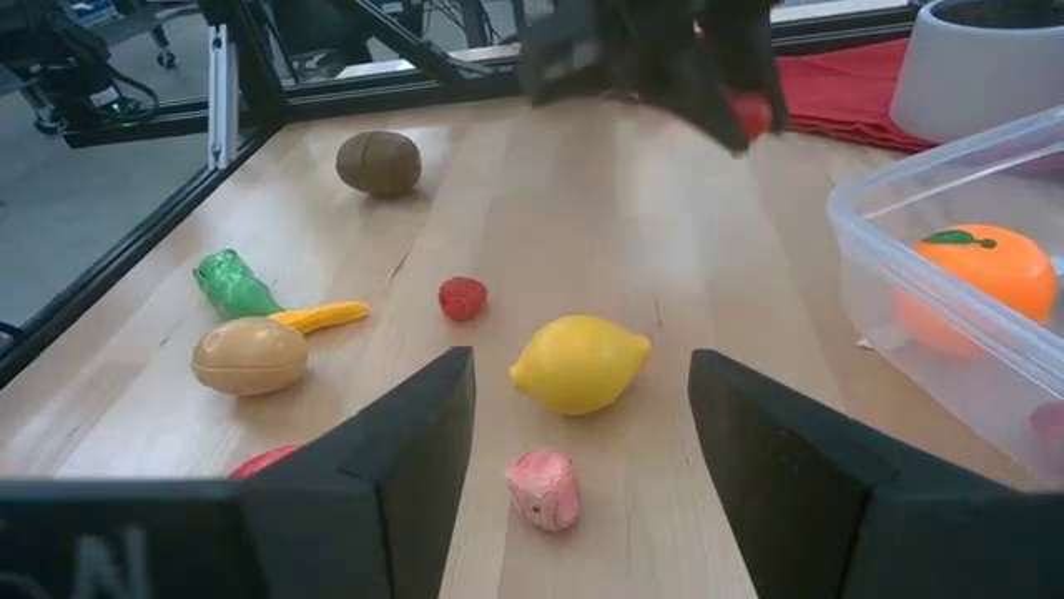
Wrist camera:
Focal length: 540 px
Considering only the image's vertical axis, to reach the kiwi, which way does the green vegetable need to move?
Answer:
Up
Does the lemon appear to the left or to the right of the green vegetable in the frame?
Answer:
Right
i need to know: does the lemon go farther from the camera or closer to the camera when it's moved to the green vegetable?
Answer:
Farther
